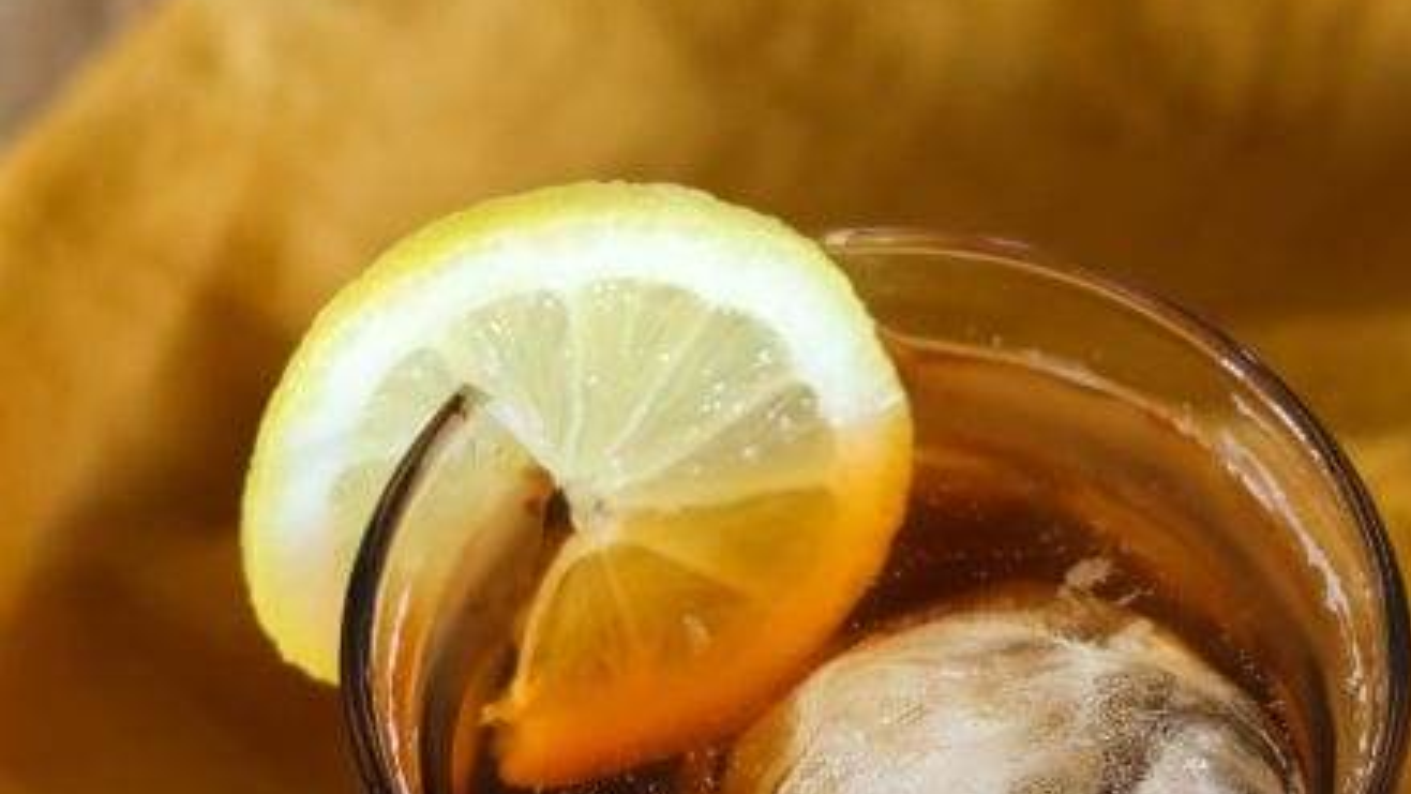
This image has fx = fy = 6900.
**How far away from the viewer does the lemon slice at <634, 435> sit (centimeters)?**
57.8

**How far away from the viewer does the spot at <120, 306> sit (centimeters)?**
69.2

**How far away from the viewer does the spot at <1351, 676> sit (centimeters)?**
57.9

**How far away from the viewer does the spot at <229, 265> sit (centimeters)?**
69.9

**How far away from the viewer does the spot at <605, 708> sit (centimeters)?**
58.4

